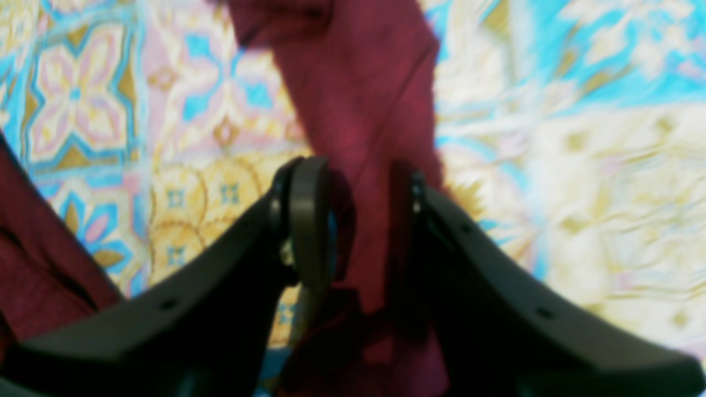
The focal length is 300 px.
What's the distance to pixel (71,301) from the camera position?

144 mm

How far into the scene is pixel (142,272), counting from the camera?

148 mm

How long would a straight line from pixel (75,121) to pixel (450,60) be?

192 mm

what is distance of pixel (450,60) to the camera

129 mm

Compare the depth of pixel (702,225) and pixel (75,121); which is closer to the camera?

pixel (702,225)

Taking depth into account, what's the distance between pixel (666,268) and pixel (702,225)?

21 mm

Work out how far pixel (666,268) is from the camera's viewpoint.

111 mm

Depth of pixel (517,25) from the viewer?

125 mm

